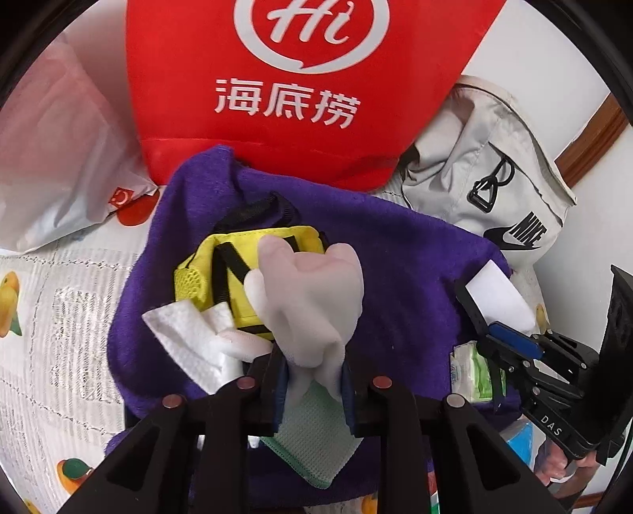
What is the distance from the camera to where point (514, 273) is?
30.2cm

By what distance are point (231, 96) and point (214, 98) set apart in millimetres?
12

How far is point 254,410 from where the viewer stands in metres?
0.068

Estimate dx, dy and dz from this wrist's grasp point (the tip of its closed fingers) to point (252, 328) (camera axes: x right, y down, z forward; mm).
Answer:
(-34, -4, 4)

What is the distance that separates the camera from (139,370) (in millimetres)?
93

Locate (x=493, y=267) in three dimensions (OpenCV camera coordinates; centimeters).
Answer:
(17.2, -0.7, 18.3)

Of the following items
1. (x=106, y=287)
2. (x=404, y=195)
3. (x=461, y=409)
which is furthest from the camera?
(x=404, y=195)

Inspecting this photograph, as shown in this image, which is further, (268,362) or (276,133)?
(276,133)

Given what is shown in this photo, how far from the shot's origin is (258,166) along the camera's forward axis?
17.6cm

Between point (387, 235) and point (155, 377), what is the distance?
0.679 feet

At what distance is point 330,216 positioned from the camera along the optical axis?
0.625 feet

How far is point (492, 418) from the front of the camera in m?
0.148

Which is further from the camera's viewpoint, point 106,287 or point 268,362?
point 106,287

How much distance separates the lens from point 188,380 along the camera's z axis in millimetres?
123

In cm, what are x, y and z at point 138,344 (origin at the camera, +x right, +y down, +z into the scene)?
(-8.9, 3.6, 9.8)

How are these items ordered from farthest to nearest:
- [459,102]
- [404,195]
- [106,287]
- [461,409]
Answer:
1. [404,195]
2. [459,102]
3. [106,287]
4. [461,409]

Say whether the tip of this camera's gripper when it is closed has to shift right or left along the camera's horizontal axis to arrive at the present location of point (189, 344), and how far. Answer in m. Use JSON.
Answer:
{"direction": "left", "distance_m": 0.060}

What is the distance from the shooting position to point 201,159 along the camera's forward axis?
14.1cm

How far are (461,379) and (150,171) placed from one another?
323 mm

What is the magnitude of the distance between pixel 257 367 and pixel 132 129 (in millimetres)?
209

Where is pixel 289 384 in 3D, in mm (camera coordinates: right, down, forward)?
(-10, 49, 100)

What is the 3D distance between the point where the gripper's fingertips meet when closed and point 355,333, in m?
0.051

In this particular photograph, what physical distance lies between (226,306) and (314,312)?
59mm

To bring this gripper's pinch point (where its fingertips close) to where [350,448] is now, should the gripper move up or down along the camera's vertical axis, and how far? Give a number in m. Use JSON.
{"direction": "down", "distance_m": 0.052}

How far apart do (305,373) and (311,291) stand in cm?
3.7

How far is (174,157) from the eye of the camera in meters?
0.154
